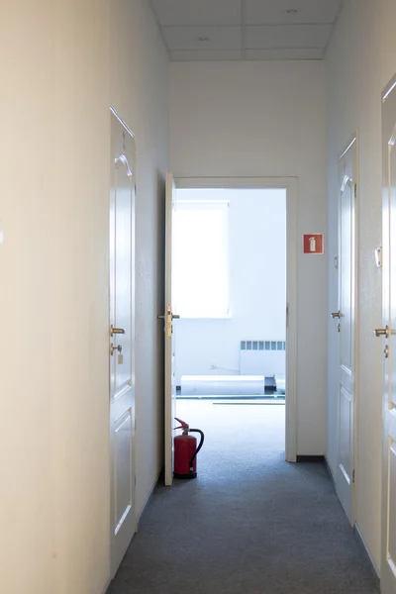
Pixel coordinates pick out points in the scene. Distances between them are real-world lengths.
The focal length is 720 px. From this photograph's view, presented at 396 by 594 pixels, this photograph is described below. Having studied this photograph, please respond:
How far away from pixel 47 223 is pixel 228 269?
7.79 meters

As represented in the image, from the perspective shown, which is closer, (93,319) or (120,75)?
(93,319)

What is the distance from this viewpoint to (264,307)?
9.95 metres

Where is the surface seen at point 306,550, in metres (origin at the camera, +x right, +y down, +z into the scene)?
(0.58, 1.35, 3.84)

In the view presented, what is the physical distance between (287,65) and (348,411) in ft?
9.95

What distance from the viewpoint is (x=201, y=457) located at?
5.95 m

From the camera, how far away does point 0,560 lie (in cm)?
179

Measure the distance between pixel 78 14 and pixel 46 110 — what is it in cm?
67

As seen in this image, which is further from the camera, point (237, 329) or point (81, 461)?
point (237, 329)

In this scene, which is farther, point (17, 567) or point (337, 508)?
point (337, 508)

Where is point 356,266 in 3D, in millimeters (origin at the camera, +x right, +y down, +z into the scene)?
(886, -168, 4020)

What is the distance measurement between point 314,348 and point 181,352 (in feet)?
13.8

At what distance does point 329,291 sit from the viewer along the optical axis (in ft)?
18.5

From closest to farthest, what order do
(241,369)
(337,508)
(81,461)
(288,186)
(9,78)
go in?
(9,78) → (81,461) → (337,508) → (288,186) → (241,369)

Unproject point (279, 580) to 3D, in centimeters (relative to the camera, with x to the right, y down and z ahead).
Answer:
(39, 136, 345)

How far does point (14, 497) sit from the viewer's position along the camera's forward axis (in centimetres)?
190

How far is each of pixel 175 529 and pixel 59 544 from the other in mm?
1900

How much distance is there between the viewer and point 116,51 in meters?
3.49

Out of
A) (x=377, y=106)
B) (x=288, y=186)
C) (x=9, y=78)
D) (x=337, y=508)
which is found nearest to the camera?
(x=9, y=78)

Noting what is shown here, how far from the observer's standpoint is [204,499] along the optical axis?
4797mm

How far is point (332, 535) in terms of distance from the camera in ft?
13.4

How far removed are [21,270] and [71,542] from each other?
3.66ft

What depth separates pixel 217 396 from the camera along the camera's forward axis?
915cm
